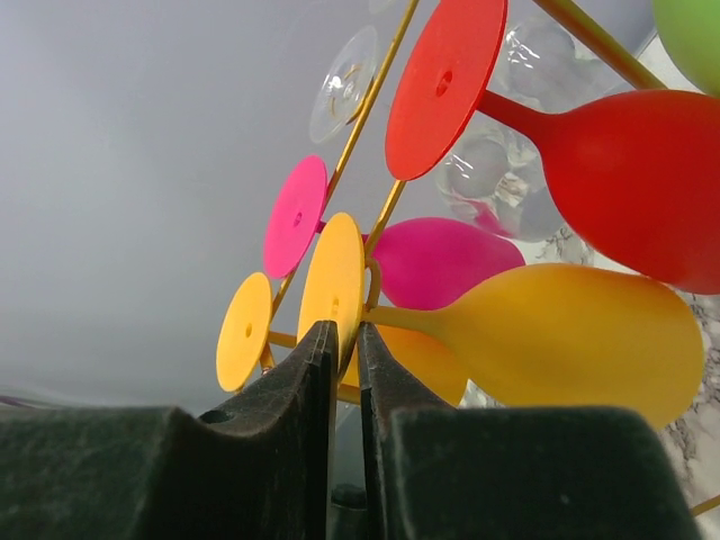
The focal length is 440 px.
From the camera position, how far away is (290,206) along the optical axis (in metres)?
0.274

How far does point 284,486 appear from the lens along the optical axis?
0.210 ft

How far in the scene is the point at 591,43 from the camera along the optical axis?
22.0cm

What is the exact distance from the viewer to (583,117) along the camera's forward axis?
0.177 m

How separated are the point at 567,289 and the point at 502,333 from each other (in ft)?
0.119

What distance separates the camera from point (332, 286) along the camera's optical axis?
16.9 cm

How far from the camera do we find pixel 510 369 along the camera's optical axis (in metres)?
0.169

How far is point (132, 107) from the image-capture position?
1.670 ft

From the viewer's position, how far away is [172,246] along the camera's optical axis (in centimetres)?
61.6

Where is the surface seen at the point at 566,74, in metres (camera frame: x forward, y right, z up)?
(0.276, 0.128, 0.125)

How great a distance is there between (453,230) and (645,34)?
462 mm

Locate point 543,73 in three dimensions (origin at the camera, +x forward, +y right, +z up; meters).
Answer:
(0.276, 0.114, 0.126)

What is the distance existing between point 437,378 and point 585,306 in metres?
0.160

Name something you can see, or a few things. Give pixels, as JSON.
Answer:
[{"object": "amber wine glass", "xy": [563, 339]}, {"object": "wine glass rack", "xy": [377, 83]}]

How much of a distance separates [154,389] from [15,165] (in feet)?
1.360

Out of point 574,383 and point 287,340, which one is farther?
point 287,340

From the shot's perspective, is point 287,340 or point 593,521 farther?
point 287,340

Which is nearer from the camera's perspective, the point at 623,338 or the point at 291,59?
the point at 623,338
